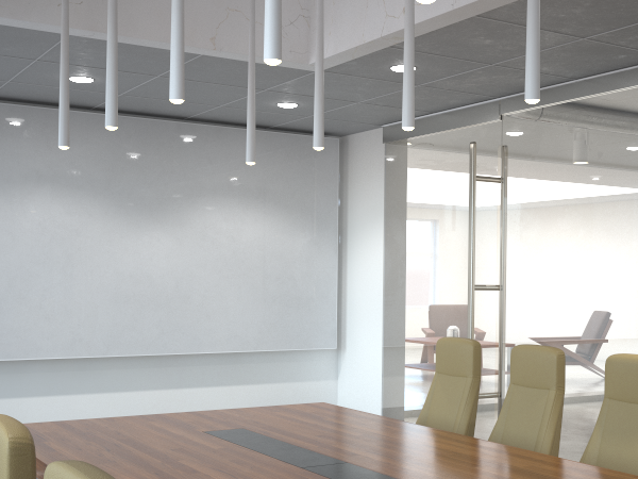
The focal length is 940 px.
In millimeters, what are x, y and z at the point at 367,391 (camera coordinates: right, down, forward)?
(554, 1735, 10713)

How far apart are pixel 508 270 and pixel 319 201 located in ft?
9.97

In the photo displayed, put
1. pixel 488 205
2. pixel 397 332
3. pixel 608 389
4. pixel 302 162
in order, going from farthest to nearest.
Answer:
pixel 302 162
pixel 397 332
pixel 488 205
pixel 608 389

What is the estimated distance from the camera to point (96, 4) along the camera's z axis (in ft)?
22.1

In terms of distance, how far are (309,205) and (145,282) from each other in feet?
7.03

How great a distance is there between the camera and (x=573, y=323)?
787cm

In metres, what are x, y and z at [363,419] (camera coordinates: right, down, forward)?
(0.28, 1.16, 6.03)

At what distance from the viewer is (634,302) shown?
7294 millimetres

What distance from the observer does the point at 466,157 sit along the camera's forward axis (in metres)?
9.23

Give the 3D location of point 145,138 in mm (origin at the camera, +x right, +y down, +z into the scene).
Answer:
(-1797, -1037, 9998)

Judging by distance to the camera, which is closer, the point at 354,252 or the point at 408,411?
the point at 408,411

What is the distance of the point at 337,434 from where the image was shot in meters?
5.45

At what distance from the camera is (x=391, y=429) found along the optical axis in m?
5.64

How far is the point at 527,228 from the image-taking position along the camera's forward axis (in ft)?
27.6

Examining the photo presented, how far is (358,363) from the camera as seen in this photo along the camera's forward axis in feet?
35.7

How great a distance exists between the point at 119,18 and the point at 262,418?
2.98 meters

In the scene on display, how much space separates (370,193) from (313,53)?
3486 millimetres

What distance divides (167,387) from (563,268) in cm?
456

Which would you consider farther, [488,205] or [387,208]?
[387,208]

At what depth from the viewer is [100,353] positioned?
969cm

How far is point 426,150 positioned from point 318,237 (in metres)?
1.86

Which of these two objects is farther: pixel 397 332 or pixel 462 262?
pixel 397 332

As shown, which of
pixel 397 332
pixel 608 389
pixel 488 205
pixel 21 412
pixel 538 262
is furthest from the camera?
pixel 397 332
